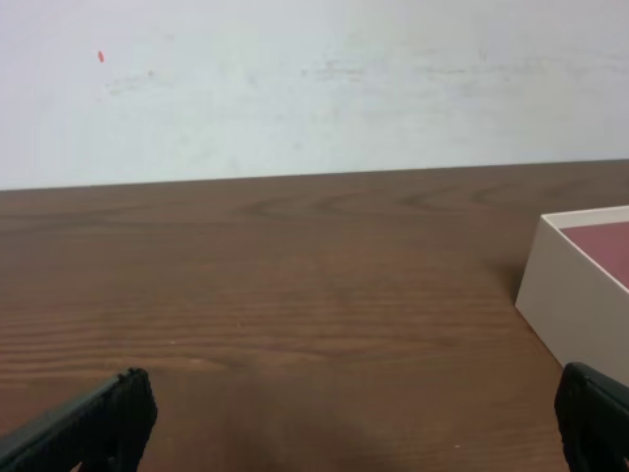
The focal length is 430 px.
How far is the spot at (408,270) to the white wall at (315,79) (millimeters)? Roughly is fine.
about 282 millimeters
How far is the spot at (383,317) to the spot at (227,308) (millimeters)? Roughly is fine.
about 135 millimeters
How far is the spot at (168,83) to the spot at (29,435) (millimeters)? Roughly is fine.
about 537 millimeters
